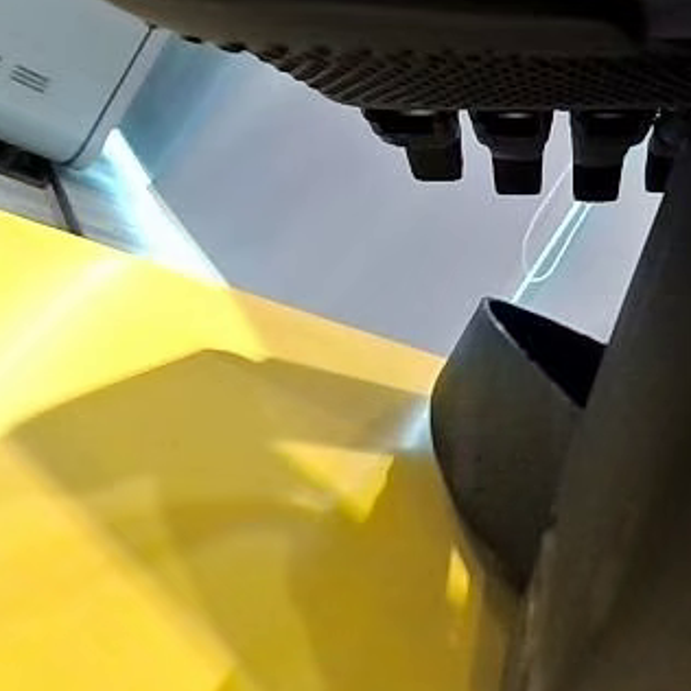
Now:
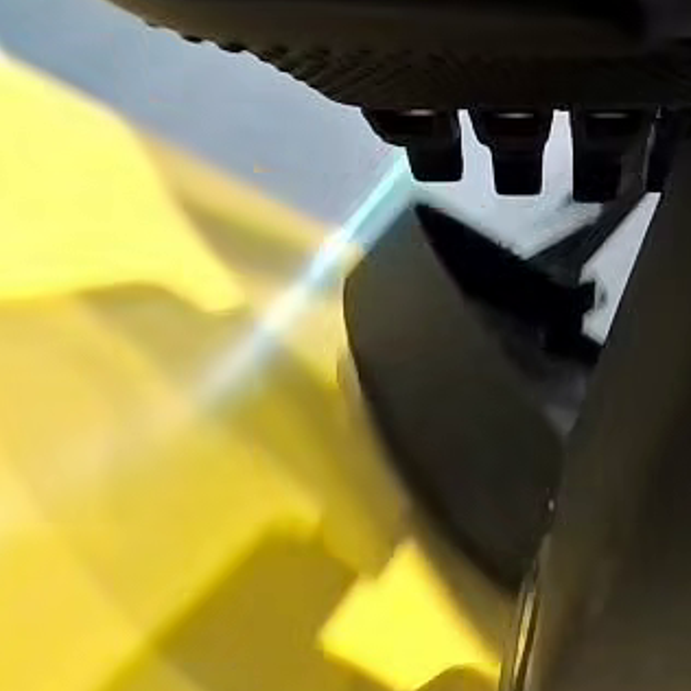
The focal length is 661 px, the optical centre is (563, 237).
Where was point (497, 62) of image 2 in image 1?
on the gripper
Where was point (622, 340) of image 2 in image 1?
on the gripper
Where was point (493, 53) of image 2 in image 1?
on the gripper
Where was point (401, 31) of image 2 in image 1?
on the gripper
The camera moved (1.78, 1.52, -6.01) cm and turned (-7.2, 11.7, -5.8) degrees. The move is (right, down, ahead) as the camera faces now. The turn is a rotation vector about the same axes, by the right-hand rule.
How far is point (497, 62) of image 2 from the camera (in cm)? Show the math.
Same point in image 1: it moves with the camera, so can't triangulate
Depth ≈ 7.2 cm
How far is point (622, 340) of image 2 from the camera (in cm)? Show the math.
Same point in image 1: it moves with the camera, so can't triangulate
Depth ≈ 7.2 cm
